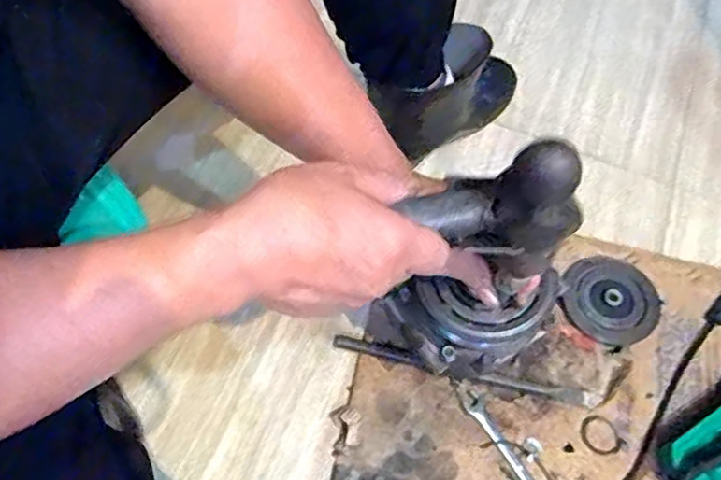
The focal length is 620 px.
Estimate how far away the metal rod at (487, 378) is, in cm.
66.8
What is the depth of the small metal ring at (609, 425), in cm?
64.9
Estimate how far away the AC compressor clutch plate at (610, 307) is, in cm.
71.0
